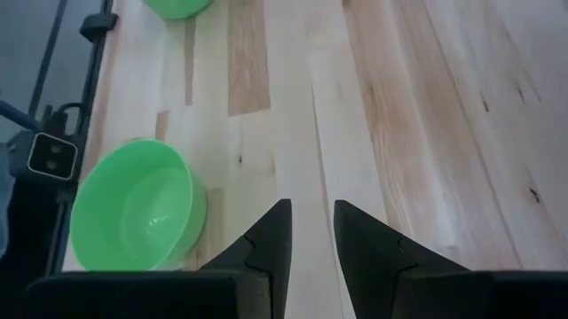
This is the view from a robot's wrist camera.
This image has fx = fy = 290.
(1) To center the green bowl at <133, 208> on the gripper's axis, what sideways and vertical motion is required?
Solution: left by 16.2 centimetres and down by 8.9 centimetres
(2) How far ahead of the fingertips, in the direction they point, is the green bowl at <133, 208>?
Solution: ~15.8 centimetres
